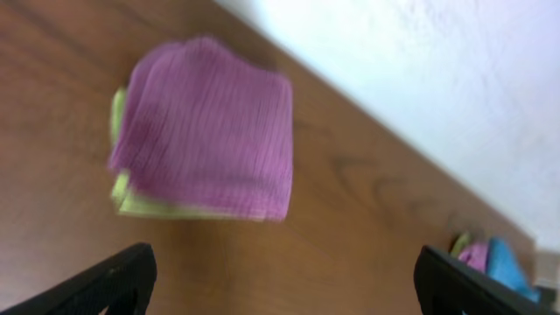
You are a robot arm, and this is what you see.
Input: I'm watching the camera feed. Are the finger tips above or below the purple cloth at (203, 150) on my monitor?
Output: The finger tips appear below the purple cloth at (203, 150) in the image.
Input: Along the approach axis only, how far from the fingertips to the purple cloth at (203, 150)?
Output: 5.5in from the fingertips.
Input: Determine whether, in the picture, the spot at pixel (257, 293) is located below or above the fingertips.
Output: The spot at pixel (257, 293) appears below the fingertips in the picture.
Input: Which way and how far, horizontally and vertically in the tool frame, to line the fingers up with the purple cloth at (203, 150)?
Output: It's 2.5in left and 1.0in down.
